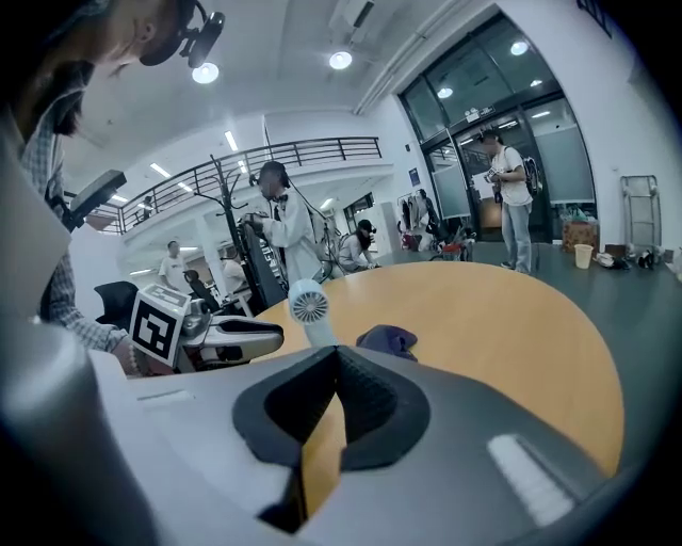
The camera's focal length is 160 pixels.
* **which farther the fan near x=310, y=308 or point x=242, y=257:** Point x=242, y=257.
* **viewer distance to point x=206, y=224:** 2.76 metres.
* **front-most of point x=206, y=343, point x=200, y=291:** Point x=206, y=343.
